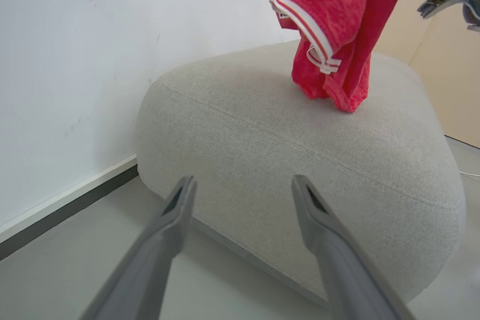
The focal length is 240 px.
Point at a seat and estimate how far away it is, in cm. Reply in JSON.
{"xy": [296, 163], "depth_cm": 31.7}
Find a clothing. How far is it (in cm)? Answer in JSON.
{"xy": [333, 43], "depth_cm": 25.4}
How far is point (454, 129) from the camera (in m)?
1.213
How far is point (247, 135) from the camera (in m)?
0.341
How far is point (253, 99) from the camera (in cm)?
36.4
